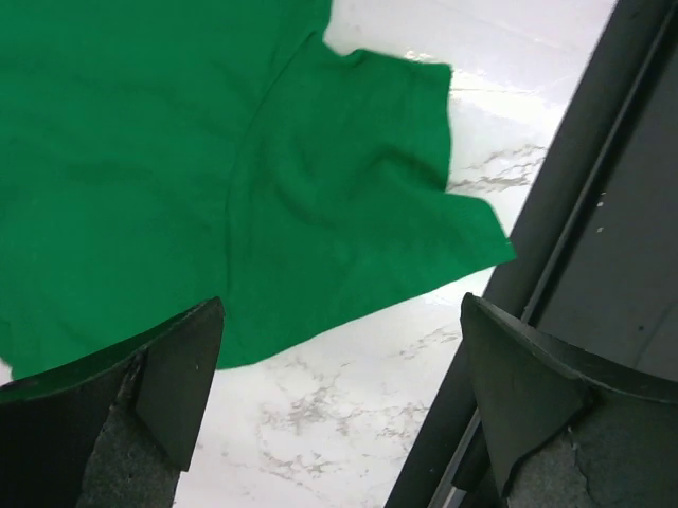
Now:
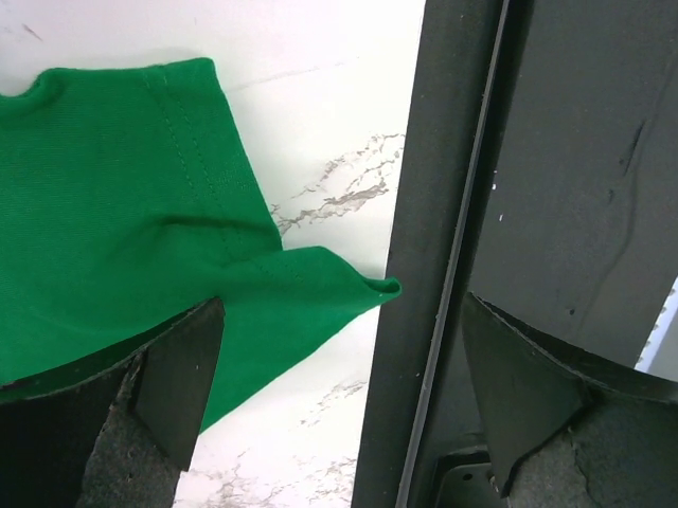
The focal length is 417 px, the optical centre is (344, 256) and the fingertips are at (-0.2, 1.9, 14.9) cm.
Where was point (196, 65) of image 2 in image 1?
[441, 66]
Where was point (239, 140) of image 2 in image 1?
[450, 117]
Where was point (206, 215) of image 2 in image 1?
[414, 155]
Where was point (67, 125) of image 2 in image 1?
[357, 79]
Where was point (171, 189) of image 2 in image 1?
[400, 131]
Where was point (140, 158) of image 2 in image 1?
[389, 109]
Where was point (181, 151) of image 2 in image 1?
[414, 112]
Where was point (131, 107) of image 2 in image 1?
[397, 79]
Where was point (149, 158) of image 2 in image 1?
[394, 111]
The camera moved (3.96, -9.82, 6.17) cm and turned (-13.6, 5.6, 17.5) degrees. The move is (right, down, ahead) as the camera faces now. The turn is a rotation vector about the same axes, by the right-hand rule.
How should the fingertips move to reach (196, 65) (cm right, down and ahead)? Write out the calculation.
In image 1: (441, 66)
Lens distortion: small
Corrected for the turn = (441, 66) rotated by (13.6, -5.6, -17.5) degrees = (325, -85)
Parallax in y = -85 - 65 = -150 px
Pixels from centre = -85 - 256 = -341 px
Depth = (focal length * move down - pixels from centre * move ahead) / parallax = (417 * (-9.82) - (-341) * 6.17) / (-150) = (-4094.94 - (-2103.97)) / (-150) = -1990.97 / (-150) = 13.3 cm
Right of the camera = (x - centre x) * depth / focal length = (196 - 344) * 13.3 / 417 = -4.7 cm
Down from the camera = (y - centre y) * depth / focal length = (65 - 256) * 13.3 / 417 = -6.1 cm
From the fingertips = (right, down, depth) - fingertips = (-4.7, -6.1, 13.3) - (-0.2, 1.9, 14.9) = (-4.5, -8.0, -1.6) cm
Would the fingertips close on that exact spot? no
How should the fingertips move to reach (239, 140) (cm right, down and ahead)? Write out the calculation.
In image 1: (450, 117)
Lens distortion: small
Corrected for the turn = (450, 117) rotated by (13.6, -5.6, -17.5) degrees = (351, -23)
Parallax in y = -23 - 140 = -163 px
Pixels from centre = -23 - 256 = -279 px
Depth = (focal length * move down - pixels from centre * move ahead) / parallax = (417 * (-9.82) - (-279) * 6.17) / (-163) = (-4094.94 - (-1721.43)) / (-163) = -2373.51 / (-163) = 14.6 cm
Right of the camera = (x - centre x) * depth / focal length = (239 - 344) * 14.6 / 417 = -3.7 cm
Down from the camera = (y - centre y) * depth / focal length = (140 - 256) * 14.6 / 417 = -4.1 cm
From the fingertips = (right, down, depth) - fingertips = (-3.7, -4.1, 14.6) - (-0.2, 1.9, 14.9) = (-3.5, -6.0, -0.3) cm
Would the fingertips close on that exact spot? no
